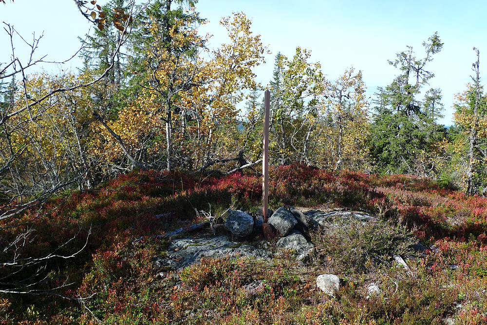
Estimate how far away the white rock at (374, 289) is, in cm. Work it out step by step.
Edges: (373, 282), (367, 298)
Real size: about 26.7 cm
Apparent size = sqrt((373 - 367)^2 + (298 - 282)^2) = 17 px
Focal length: about 290 px
Distance = focal length * real size / apparent size = 290 * 26.7 / 17 = 455.5 cm
